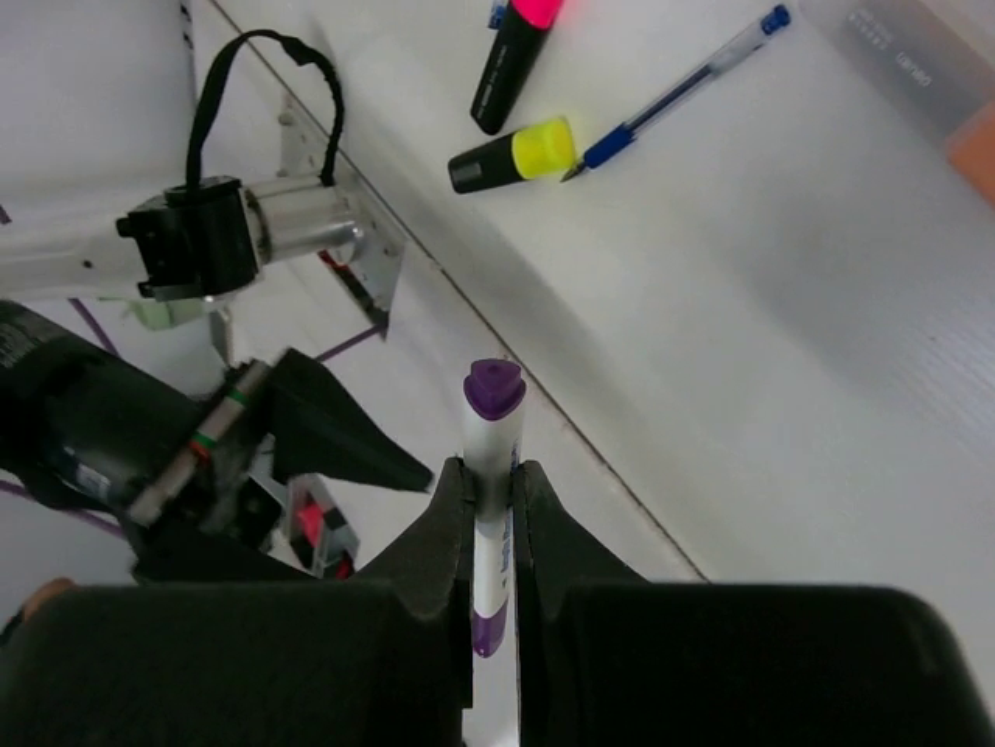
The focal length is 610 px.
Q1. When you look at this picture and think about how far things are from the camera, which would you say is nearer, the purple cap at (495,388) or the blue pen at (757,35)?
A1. The purple cap is the nearer one.

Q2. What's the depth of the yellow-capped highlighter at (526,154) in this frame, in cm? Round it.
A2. Roughly 34 centimeters from the viewpoint.

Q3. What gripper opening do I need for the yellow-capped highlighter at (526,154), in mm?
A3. 26 millimeters, roughly.

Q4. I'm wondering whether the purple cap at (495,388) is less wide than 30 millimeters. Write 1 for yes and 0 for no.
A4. 1

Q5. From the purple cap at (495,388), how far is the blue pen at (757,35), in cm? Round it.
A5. Roughly 20 centimeters.

